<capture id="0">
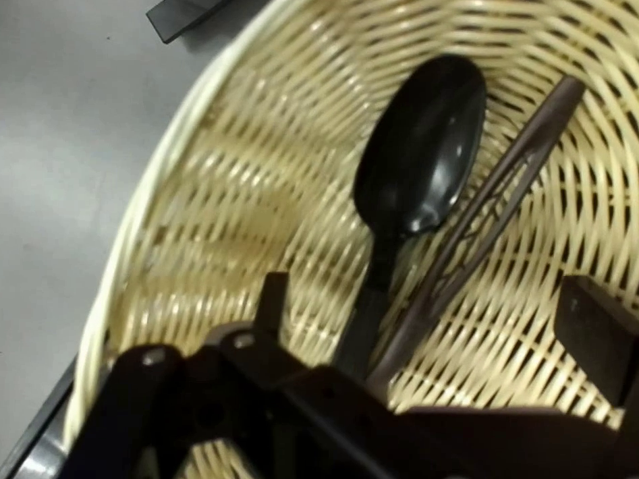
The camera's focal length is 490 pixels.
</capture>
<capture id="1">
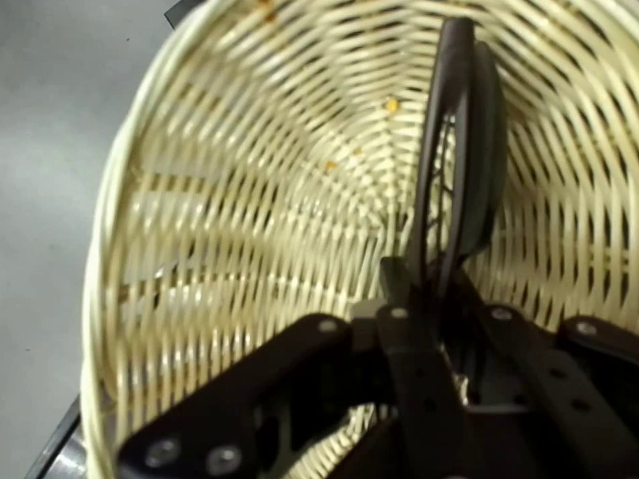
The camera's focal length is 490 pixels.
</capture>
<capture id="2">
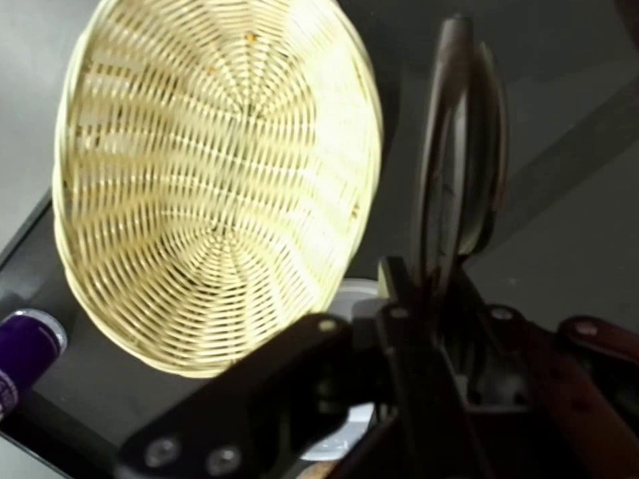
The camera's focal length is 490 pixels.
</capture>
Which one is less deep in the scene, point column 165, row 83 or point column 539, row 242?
point column 165, row 83
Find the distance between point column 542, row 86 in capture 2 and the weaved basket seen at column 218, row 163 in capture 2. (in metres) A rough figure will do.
0.19 m
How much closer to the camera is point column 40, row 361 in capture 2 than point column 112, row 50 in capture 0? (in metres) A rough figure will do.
0.60 m
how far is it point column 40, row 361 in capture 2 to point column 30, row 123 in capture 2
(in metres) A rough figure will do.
0.95 m
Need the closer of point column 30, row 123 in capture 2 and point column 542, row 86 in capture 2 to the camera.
point column 542, row 86 in capture 2
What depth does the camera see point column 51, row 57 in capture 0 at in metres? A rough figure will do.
0.97 m
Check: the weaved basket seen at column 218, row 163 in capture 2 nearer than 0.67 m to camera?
yes
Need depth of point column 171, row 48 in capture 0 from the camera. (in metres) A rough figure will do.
0.93 m
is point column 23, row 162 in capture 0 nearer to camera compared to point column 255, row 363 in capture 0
no
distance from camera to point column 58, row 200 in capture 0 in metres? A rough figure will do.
1.03 m
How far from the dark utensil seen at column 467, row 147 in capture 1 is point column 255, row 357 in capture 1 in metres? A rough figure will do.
0.08 m
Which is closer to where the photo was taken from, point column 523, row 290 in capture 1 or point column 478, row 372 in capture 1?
point column 478, row 372 in capture 1
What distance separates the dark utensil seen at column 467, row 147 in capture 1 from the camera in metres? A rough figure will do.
0.13 m
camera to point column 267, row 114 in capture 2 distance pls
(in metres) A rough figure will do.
0.29 m
